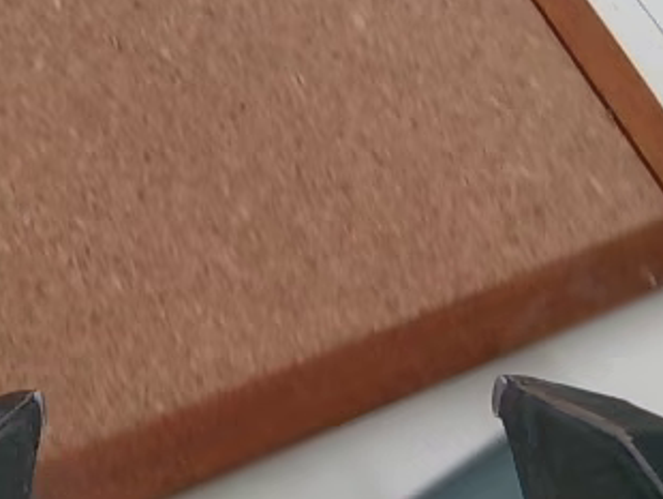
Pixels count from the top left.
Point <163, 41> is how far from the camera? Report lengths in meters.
Roughly 0.25 m
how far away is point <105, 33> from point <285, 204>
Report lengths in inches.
Roughly 3 in
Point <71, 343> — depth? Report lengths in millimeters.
Roughly 202 mm
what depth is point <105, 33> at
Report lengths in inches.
Roughly 10 in
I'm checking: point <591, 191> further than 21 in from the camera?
No
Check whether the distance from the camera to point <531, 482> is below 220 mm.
Yes
